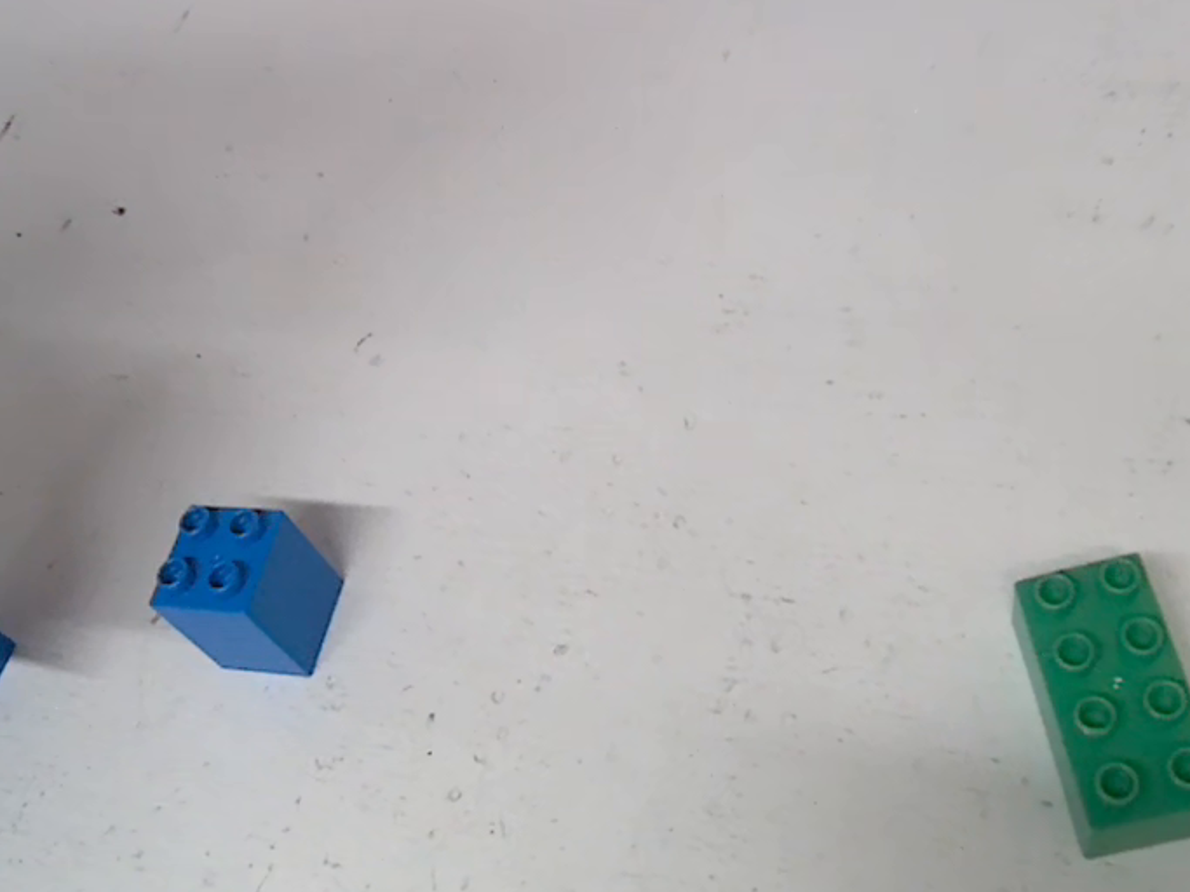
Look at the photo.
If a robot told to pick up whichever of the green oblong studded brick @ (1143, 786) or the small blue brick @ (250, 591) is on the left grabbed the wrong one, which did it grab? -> The green oblong studded brick.
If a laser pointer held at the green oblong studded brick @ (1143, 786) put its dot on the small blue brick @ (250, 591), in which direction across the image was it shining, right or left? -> Left.
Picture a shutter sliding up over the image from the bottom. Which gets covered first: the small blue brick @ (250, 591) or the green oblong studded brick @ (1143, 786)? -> The green oblong studded brick.
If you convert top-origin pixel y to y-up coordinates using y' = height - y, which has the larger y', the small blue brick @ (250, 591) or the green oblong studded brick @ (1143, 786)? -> The small blue brick.
